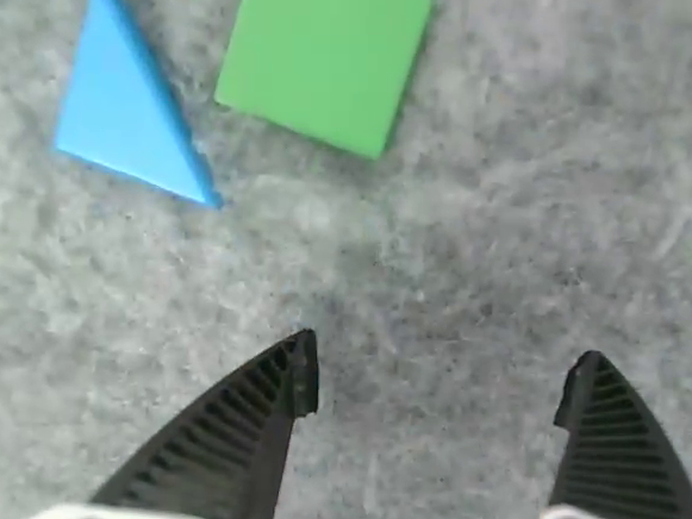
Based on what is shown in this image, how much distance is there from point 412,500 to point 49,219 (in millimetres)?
108

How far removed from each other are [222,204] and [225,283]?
0.018m

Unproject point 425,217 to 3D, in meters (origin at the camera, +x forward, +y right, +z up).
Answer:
(0.122, 0.018, 0.010)

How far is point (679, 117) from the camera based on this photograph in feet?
0.400

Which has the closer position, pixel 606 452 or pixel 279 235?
pixel 606 452

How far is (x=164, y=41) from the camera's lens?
0.114 m

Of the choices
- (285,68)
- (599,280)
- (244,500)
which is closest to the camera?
(244,500)

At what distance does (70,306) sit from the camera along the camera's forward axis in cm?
12.3

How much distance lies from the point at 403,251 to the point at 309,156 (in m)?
0.030

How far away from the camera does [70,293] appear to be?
4.82 inches

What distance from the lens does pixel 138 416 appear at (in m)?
0.128

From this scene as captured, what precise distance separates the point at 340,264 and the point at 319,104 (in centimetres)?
3.6

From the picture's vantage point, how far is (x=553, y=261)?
0.414 ft

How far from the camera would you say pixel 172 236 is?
121 millimetres

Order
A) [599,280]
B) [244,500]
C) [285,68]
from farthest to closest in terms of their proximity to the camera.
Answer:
[599,280] > [285,68] > [244,500]

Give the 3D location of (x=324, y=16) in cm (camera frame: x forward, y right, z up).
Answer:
(10.6, -0.4, 4.8)

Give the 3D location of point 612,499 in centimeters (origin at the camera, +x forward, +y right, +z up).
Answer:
(8.0, 4.0, -3.6)

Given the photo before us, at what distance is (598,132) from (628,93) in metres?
0.011

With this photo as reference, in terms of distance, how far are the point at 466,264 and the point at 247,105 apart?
60mm

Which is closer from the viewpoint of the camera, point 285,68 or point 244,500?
point 244,500

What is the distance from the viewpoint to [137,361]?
12.6 centimetres

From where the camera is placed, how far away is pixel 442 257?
0.124m

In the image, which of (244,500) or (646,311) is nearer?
(244,500)
